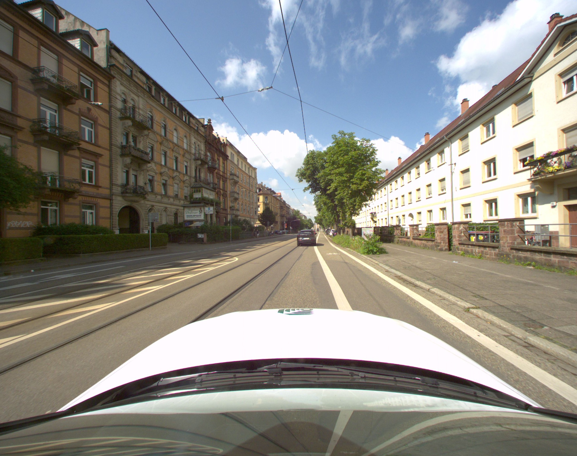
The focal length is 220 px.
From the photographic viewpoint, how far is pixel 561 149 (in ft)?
34.3

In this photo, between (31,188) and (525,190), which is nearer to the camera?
(31,188)

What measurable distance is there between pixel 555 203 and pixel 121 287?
2023 centimetres

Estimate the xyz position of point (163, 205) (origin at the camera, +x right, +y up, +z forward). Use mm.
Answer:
(-16083, 2560, 26899)

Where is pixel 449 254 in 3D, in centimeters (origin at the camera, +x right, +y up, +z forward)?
(791, -138, 1086)

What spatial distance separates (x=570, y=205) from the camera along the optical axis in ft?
37.1

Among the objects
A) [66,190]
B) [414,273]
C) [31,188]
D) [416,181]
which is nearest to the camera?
[414,273]

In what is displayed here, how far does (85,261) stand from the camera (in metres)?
11.1

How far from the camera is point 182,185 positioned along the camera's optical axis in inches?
1203

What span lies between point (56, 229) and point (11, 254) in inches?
250

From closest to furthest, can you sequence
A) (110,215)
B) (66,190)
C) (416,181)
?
(66,190), (110,215), (416,181)

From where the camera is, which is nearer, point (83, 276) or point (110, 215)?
point (83, 276)

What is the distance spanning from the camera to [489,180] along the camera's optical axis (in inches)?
642

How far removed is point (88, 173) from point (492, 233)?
27.9 metres

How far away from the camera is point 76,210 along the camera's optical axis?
56.7ft

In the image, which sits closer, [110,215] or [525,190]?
[525,190]

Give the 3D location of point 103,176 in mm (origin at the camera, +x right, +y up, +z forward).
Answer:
(-17059, 4509, 19518)

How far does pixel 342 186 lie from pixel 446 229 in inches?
372

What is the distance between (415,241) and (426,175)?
14752 millimetres

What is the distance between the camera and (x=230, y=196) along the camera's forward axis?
1825 inches

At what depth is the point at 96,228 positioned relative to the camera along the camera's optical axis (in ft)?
55.8

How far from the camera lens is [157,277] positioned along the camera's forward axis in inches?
291

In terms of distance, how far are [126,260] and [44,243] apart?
3781mm
